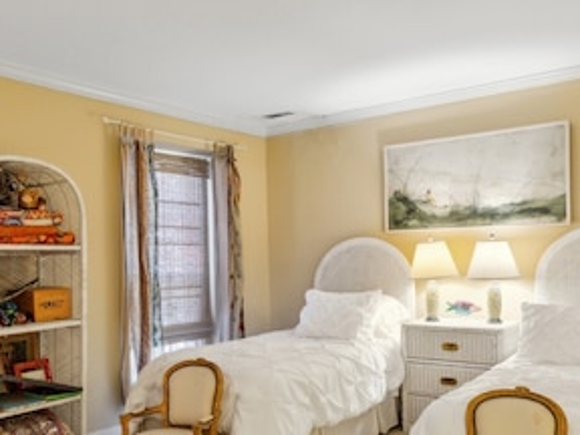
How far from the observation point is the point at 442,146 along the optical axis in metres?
4.95

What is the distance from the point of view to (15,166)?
3881 millimetres

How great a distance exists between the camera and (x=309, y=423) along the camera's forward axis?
353 centimetres

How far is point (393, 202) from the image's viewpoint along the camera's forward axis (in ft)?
17.0

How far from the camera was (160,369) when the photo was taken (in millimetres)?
3652

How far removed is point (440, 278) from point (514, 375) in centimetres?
162

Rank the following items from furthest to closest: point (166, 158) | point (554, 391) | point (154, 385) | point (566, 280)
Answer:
1. point (166, 158)
2. point (566, 280)
3. point (154, 385)
4. point (554, 391)

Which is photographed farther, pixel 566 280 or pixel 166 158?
pixel 166 158

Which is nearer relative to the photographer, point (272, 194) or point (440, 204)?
point (440, 204)

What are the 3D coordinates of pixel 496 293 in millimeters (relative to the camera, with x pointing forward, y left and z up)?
(4494, -1494, -565)

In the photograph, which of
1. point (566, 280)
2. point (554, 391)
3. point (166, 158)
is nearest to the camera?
point (554, 391)

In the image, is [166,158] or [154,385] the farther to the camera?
[166,158]

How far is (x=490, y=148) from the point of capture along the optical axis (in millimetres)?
4721

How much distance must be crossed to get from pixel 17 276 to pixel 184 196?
1.68 m

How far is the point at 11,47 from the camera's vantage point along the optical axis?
145 inches

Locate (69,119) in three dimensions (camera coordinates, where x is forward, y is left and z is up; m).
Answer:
(4.33, 1.56, 0.68)

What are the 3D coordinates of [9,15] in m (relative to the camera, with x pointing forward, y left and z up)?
(3.24, 1.47, 1.04)

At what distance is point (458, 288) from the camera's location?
190 inches

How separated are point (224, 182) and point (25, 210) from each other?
6.62 ft

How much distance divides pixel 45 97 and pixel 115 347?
72.4 inches

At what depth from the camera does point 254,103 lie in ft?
16.6

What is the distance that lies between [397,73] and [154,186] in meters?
1.97

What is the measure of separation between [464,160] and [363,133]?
0.95 m
